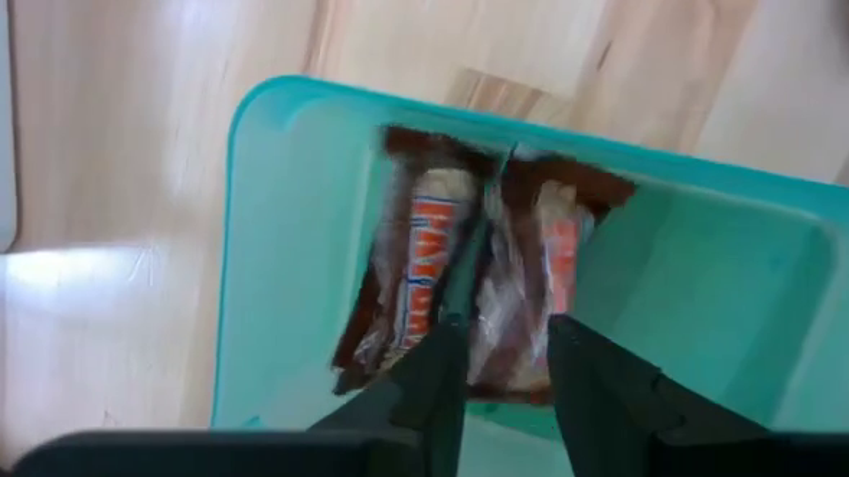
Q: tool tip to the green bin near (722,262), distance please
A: Right now, the green bin near (722,262) is 9.7 centimetres from the gripper tips.
